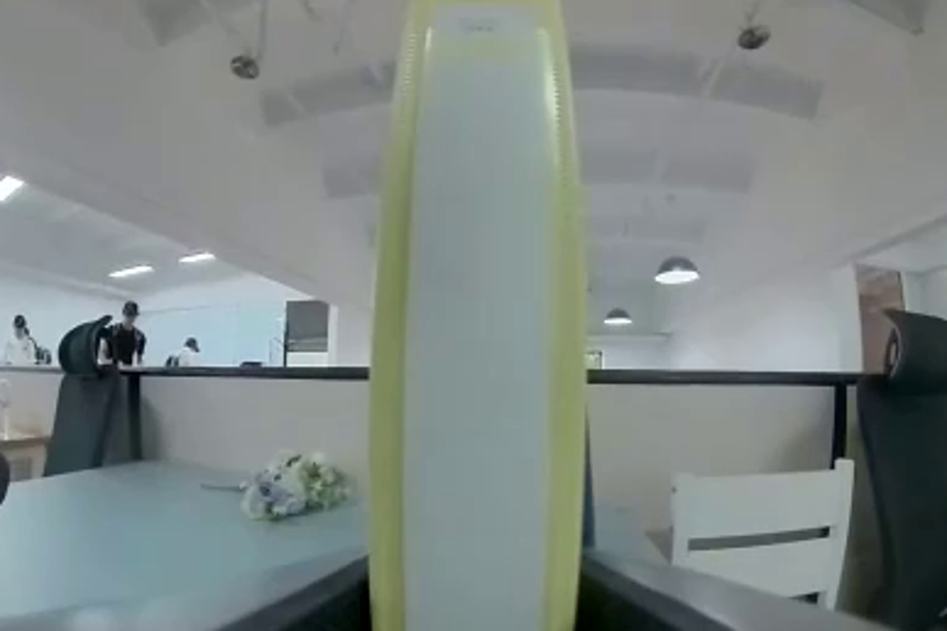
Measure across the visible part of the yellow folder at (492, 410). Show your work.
Actual size ≈ 4.8 cm
Edge pixels: (370, 409), (585, 411)
Size in the image = √((585 - 370)² + (411 - 409)²) = 215 px
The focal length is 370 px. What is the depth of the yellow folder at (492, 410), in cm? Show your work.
Depth = focal length × actual size / size in the image = 370 × 4.8 / 215 = 8.3 cm
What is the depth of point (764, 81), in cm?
221.0
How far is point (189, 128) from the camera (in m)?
2.407
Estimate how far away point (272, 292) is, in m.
4.917
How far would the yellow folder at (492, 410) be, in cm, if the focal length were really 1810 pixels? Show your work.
Depth = focal length × actual size / size in the image = 1810 × 4.8 / 215 = 40.4 cm
